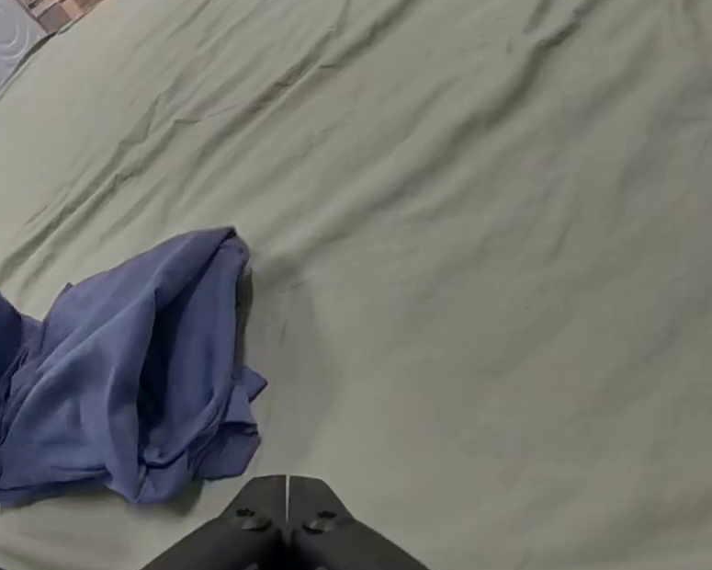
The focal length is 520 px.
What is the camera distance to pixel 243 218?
13.36 inches

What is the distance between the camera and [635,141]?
0.826 ft

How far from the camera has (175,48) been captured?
58.7 cm

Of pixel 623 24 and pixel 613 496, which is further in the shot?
pixel 623 24

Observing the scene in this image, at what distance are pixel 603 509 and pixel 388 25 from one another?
1.268 ft

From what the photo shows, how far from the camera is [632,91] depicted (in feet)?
0.886

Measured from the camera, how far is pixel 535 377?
0.209 meters

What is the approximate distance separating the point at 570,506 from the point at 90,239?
405mm

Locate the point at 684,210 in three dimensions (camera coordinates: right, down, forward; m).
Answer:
(0.159, -0.034, 0.220)

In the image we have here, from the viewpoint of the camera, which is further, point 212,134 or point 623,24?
point 212,134

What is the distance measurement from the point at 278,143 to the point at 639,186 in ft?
0.807

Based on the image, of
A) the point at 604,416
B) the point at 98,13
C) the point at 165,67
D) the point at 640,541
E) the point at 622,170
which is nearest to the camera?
the point at 640,541

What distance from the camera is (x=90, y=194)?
0.452 m

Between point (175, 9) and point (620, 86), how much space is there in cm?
68.5

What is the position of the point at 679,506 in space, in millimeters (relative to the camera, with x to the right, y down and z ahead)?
(120, 79, 159)

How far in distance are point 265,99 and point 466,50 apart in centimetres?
16.9

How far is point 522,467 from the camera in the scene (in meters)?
0.191

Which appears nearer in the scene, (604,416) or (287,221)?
(604,416)

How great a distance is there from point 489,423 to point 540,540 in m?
0.052

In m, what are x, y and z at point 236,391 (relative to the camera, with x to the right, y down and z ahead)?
(-0.059, 0.054, 0.255)

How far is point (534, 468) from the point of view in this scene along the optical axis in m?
0.189

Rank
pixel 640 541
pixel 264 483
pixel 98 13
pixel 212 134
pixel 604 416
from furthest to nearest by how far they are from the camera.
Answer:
pixel 98 13 → pixel 212 134 → pixel 604 416 → pixel 640 541 → pixel 264 483

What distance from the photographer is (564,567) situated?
16.3 cm
